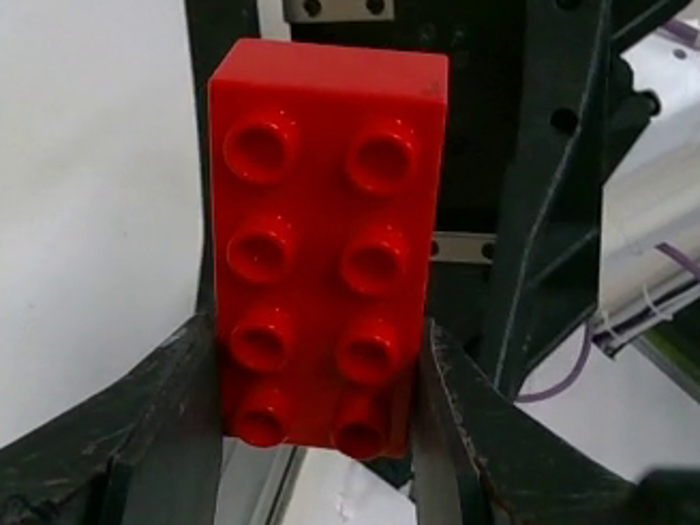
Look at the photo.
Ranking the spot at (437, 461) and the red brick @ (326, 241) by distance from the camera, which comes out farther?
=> the red brick @ (326, 241)
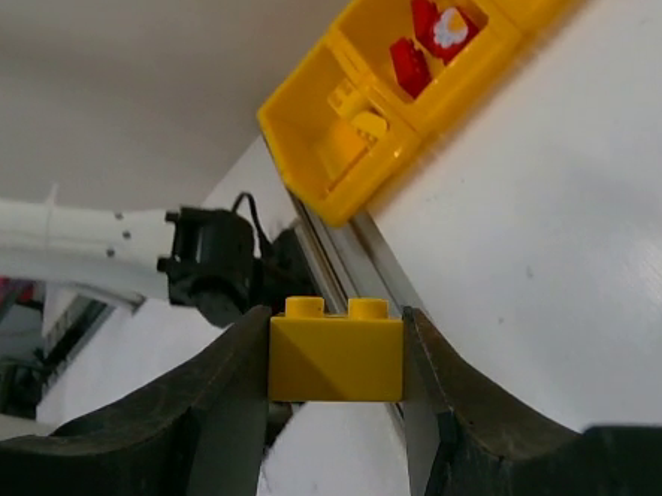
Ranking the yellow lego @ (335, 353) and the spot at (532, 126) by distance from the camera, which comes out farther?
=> the spot at (532, 126)
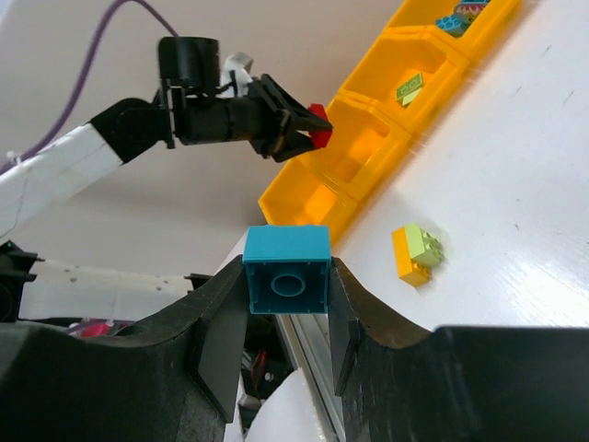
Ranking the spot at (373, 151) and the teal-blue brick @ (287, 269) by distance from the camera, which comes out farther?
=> the spot at (373, 151)
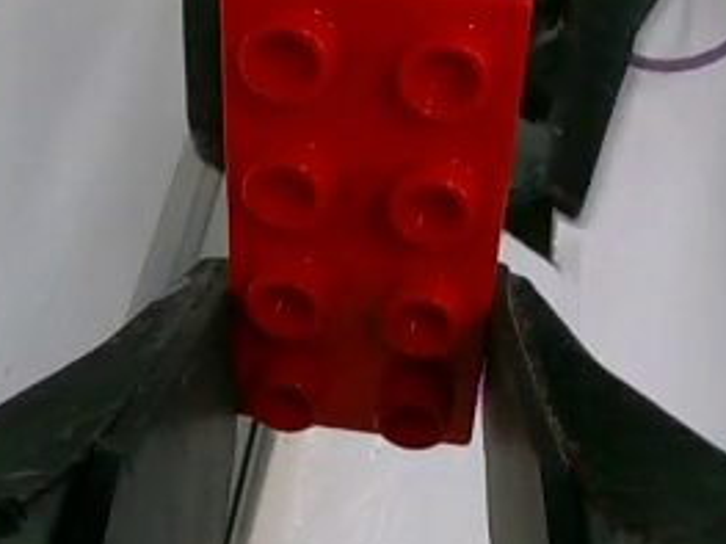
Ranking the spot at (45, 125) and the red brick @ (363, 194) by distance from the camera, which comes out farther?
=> the spot at (45, 125)
